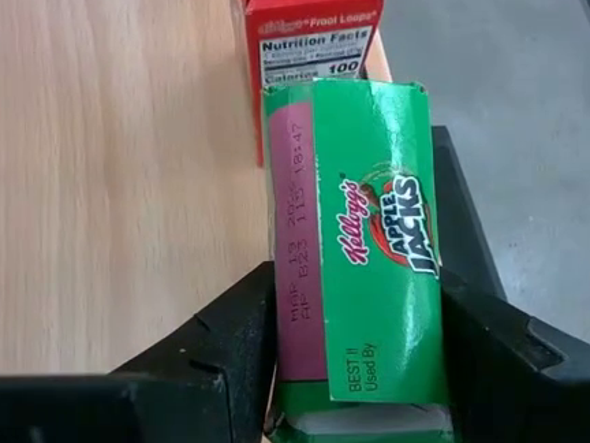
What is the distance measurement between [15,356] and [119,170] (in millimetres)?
97

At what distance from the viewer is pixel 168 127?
237 mm

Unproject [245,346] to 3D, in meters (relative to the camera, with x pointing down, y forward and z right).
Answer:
(0.019, 0.070, -0.008)

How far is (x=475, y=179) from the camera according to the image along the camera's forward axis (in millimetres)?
1168

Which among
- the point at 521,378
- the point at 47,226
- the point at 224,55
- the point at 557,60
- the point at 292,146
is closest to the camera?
the point at 521,378

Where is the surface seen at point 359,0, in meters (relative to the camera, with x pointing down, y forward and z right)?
(-0.063, 0.124, 0.019)

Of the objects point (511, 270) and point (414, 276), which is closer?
point (414, 276)

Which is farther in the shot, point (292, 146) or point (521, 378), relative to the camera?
point (292, 146)

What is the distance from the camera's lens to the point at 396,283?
3.04 inches

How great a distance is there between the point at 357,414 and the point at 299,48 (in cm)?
10.9

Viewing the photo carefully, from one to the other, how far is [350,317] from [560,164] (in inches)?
53.22

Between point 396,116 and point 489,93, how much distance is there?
132.1cm

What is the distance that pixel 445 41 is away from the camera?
127.9 centimetres

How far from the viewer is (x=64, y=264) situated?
0.217 meters

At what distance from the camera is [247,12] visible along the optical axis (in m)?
0.121

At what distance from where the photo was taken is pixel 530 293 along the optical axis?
3.602ft

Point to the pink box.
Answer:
[312, 34]

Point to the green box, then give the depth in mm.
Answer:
(358,239), 79 mm

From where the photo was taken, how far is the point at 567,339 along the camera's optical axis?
0.066 meters
